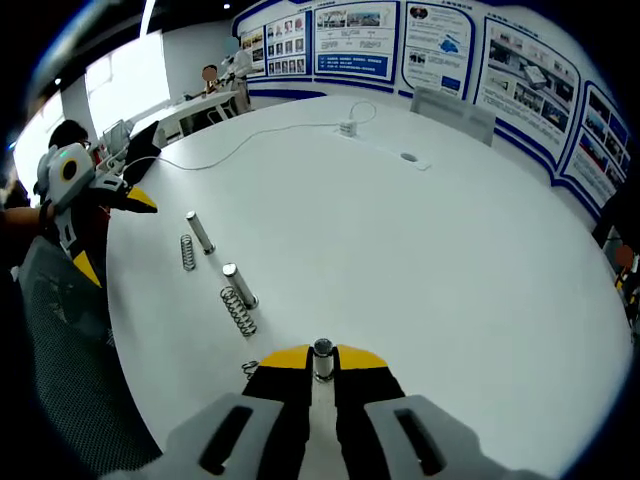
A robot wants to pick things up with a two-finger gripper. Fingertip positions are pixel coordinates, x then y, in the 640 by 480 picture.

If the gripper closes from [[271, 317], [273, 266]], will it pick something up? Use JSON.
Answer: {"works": false, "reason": "misses"}

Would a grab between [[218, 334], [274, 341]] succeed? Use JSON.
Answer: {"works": false, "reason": "slips"}

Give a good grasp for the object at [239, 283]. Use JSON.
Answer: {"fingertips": [[212, 292], [271, 294]]}

